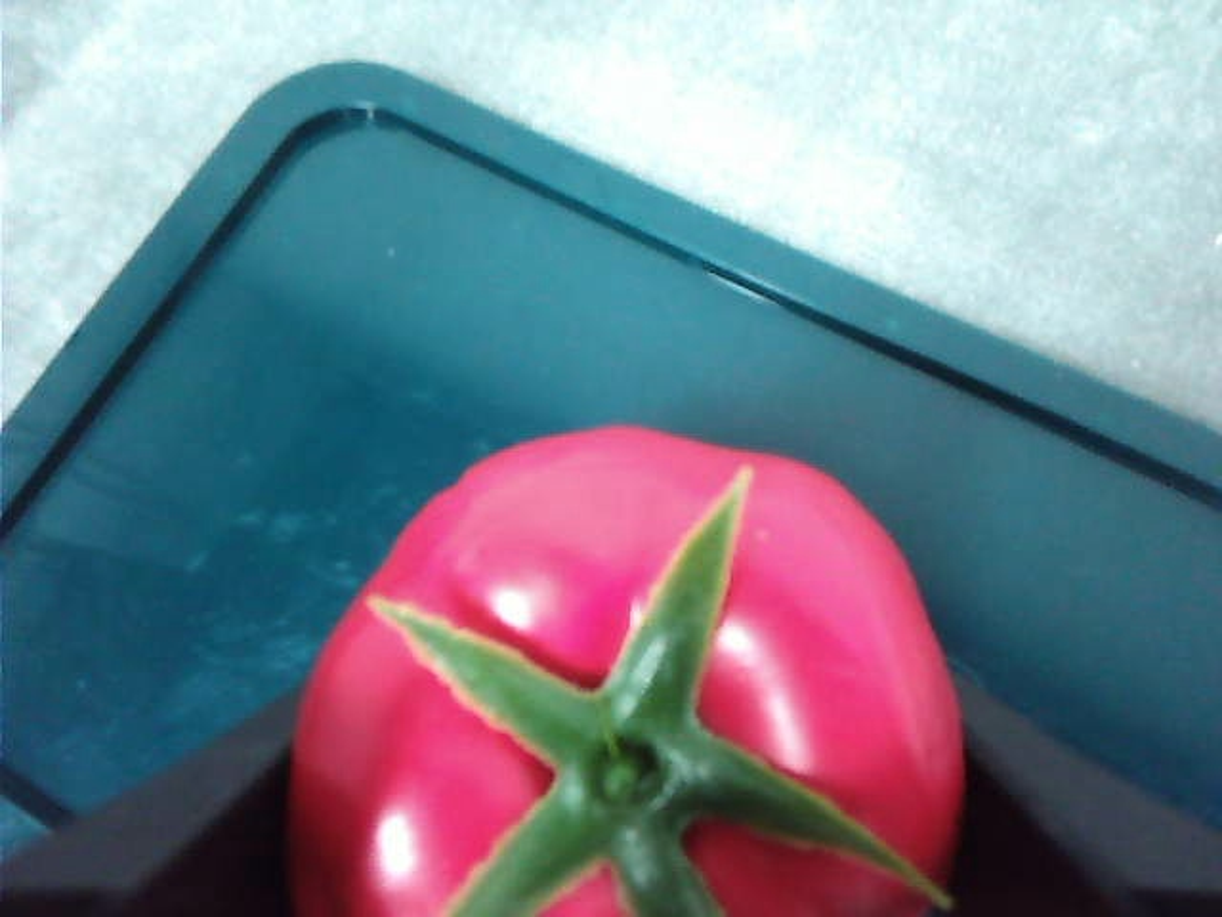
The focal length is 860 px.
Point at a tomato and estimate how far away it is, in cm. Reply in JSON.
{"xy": [548, 554], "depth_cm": 7.7}
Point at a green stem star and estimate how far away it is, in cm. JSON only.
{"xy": [642, 772], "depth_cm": 6.7}
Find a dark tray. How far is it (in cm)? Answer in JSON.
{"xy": [396, 287], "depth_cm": 16.9}
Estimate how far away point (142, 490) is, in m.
0.160
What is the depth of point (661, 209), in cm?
16.7
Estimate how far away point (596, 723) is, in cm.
6.8
